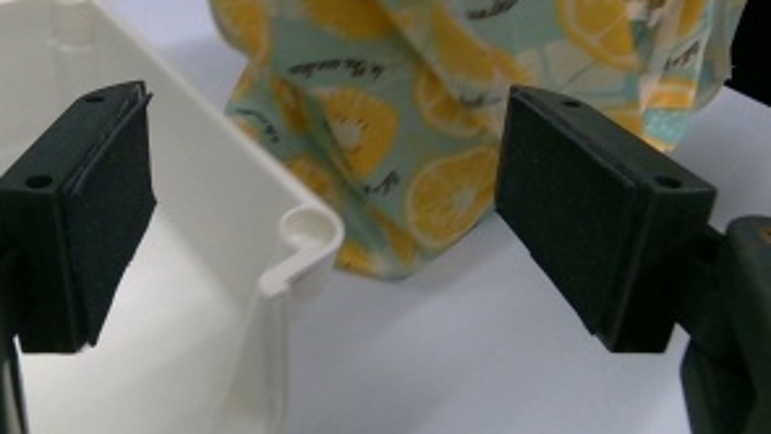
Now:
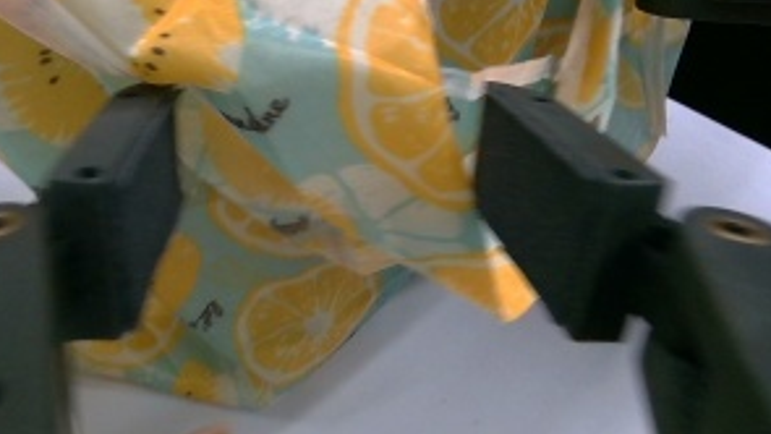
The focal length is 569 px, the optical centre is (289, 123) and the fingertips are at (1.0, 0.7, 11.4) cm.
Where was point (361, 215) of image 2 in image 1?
[550, 83]
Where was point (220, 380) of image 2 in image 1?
[371, 257]
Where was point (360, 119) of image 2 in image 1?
[568, 4]
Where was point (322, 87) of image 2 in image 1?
out of view
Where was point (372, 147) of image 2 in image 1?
[571, 26]
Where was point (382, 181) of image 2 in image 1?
[572, 53]
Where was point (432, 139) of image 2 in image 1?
[613, 17]
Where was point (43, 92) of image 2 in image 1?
out of view
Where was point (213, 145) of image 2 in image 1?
[438, 31]
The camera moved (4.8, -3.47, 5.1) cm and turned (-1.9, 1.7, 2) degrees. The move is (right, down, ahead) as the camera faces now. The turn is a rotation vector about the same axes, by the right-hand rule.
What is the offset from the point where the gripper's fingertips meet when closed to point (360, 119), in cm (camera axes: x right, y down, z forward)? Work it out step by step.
Match in image 1: (568, 4)
Lens distortion: small
Corrected for the turn = (568, 4) rotated by (1.9, -1.7, -2) degrees = (545, -23)
Shift in x = 545 − 360 = 185 px
Pixels from centre = 545 − 289 = 256 px
Depth = (focal length × move right − pixels from centre × move ahead) / shift = (569 × 4.8 − 256 × 5.1) / 185 = (2731.2 − 1305.6) / 185 = 1425.6 / 185 = 7.7 cm
Right of the camera = (x − centre x) × depth / focal length = (360 − 289) × 7.7 / 569 = 1.0 cm
Down from the camera = (y − centre y) × depth / focal length = (119 − 123) × 7.7 / 569 = -0.1 cm
Offset = (right, down, depth) − fingertips = (1.0, -0.1, 7.7) − (1.0, 0.7, 11.4) = (0.0, -0.8, -3.7) cm
Would the fingertips close on that exact spot? no
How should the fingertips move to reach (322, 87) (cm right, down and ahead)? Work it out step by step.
Match in image 1: out of view, so can't triangulate
Estimated depth ≈ 8.4 cm
Right of the camera = (x − centre x) × depth / focal length = (322 − 289) × 8.4 / 569 = 0.5 cm
Down from the camera = (y − centre y) × depth / focal length = (87 − 123) × 8.4 / 569 = -0.5 cm
Offset = (right, down, depth) − fingertips = (0.5, -0.5, 8.4) − (1.0, 0.7, 11.4) = (-0.5, -1.2, -3.0) cm
Would the fingertips close on that exact spot? no
